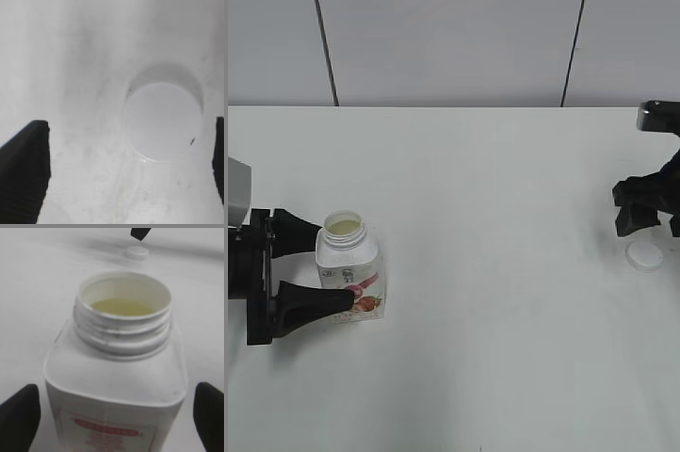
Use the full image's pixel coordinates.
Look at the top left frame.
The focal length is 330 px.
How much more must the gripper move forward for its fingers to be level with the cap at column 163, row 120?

around 0.038 m

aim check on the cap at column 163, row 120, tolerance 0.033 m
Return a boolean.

true

